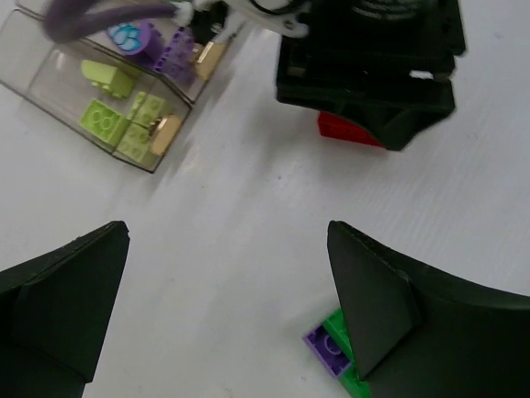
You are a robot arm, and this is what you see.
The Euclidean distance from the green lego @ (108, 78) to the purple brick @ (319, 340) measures 12 inches.
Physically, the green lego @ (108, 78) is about 2 inches in length.
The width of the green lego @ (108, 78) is 1 inch.
